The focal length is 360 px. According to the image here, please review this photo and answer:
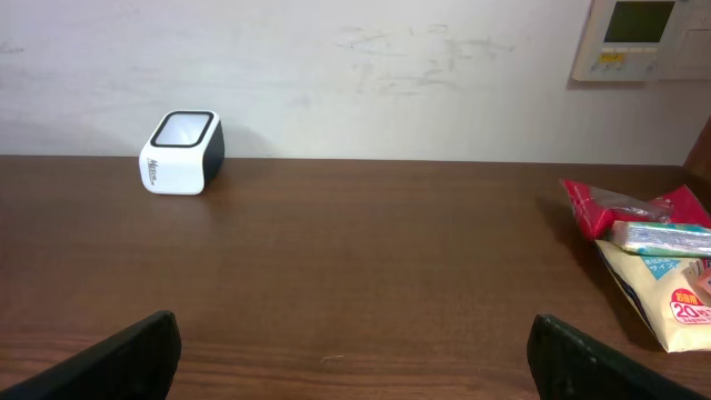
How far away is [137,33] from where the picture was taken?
54.5cm

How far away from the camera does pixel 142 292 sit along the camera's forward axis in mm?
345

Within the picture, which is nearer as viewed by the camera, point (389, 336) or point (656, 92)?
point (389, 336)

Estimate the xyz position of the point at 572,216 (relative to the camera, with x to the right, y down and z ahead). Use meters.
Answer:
(0.293, 0.023, 0.476)

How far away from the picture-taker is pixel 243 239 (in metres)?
0.423

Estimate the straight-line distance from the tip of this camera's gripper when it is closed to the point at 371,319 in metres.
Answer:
0.236

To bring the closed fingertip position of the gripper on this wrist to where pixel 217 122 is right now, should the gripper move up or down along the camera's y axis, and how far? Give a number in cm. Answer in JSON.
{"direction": "up", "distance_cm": 15.0}

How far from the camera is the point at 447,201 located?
19.83 inches

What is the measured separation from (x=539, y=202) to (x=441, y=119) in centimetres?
20.2

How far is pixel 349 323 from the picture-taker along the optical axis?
0.314 meters

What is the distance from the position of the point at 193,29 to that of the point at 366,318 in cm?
49.3

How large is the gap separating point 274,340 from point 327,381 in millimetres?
58

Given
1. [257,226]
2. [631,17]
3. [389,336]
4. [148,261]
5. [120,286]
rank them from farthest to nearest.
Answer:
[631,17] > [257,226] > [148,261] > [120,286] > [389,336]

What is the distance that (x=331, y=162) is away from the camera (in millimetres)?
616

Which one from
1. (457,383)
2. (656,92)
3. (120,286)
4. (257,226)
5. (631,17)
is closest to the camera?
(457,383)

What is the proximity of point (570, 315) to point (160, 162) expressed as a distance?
0.514m

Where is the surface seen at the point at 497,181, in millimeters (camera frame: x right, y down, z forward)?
(226, -26, 562)

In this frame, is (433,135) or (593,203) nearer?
(593,203)

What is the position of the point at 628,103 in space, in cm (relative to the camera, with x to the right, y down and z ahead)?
(44.7, -15.4, 57.8)

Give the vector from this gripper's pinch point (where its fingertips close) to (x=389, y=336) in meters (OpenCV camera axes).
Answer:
(0.031, 0.081, 0.209)

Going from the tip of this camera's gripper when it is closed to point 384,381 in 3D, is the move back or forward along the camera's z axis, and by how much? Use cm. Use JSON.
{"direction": "forward", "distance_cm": 17.2}

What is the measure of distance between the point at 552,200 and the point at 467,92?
0.211 m

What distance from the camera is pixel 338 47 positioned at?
0.549 meters

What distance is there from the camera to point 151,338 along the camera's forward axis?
0.082m

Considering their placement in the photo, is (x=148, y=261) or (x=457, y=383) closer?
(x=457, y=383)

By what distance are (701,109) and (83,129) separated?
40.68 inches

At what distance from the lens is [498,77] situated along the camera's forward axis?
1.851ft
